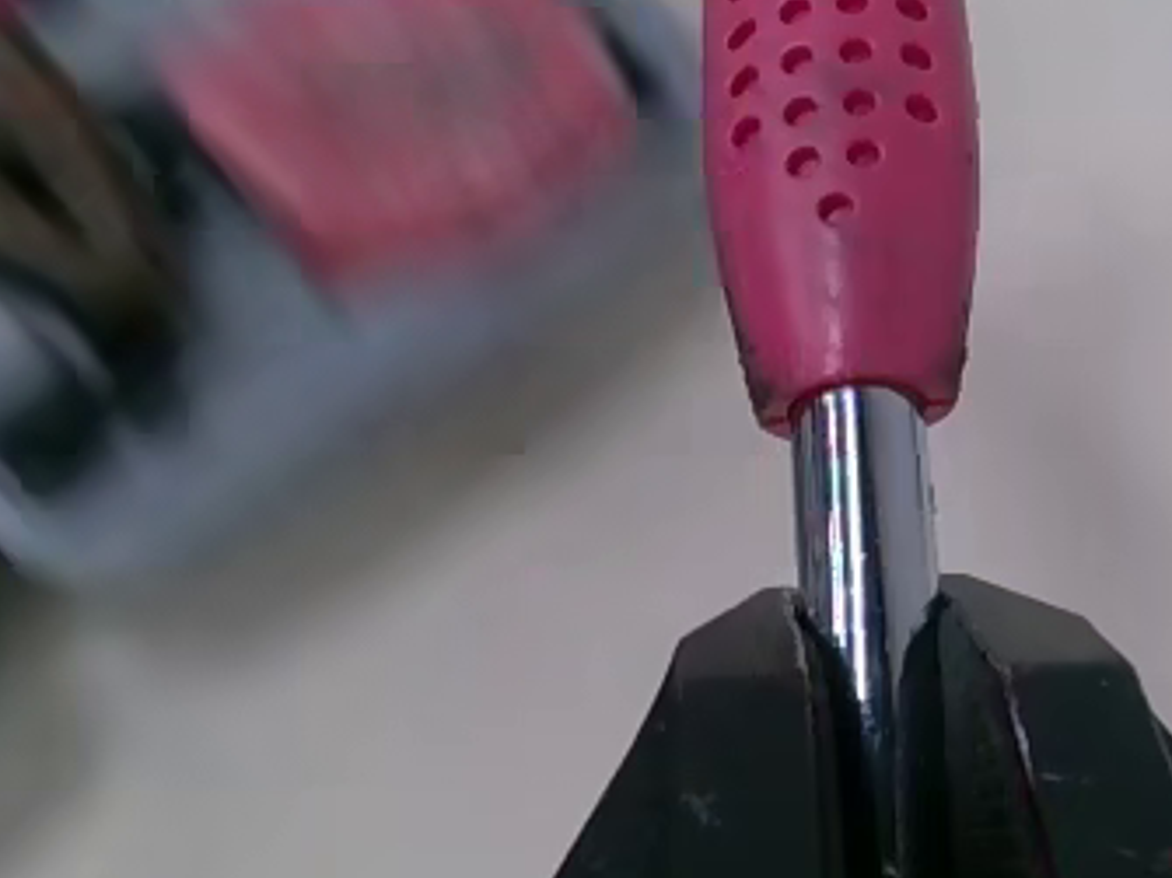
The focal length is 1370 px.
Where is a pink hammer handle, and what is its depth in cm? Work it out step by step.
Position in the image: (837, 99)
Opposite edges: (708, 51), (967, 45)
Apparent size = √((967 - 708)² + (51 - 45)²) = 259 px
Physical size ≈ 2.0 cm
Distance = focal length × physical size / apparent size = 1370 × 2.0 / 259 = 10.6 cm
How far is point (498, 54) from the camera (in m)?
0.195
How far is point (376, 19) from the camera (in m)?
0.198
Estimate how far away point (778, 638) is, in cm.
8.5
